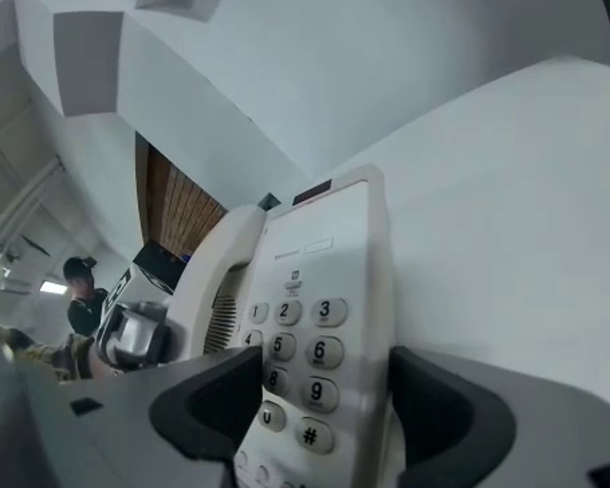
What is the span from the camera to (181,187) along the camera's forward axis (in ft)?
3.637

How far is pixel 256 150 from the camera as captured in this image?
48.9cm

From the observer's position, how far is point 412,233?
175 mm

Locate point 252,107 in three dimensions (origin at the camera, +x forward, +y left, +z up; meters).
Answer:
(0.413, 0.123, 0.310)

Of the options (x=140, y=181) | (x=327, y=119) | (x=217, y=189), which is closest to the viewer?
(x=327, y=119)

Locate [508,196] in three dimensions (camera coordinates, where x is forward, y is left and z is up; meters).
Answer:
(0.113, -0.157, 0.039)

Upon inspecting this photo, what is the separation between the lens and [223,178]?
60.0 centimetres

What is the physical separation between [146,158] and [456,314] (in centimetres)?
134.0

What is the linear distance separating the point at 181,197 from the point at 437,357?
1.455 m

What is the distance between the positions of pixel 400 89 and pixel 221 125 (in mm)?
414

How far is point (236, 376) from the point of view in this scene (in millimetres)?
67

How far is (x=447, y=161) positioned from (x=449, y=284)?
154 mm

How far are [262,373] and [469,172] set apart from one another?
235 mm

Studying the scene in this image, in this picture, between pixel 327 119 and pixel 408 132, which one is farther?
pixel 327 119

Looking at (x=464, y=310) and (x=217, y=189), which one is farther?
(x=217, y=189)

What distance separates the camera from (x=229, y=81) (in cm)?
37.8

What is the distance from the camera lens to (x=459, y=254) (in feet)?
0.415

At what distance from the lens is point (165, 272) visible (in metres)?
1.495

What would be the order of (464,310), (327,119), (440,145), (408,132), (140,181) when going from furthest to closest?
(140,181) > (327,119) > (408,132) > (440,145) > (464,310)

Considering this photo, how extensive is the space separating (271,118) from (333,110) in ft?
0.466

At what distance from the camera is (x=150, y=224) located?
178.0 cm

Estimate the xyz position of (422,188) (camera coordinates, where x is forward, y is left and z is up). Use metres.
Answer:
(0.199, -0.129, 0.062)

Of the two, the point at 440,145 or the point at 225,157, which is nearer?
the point at 440,145
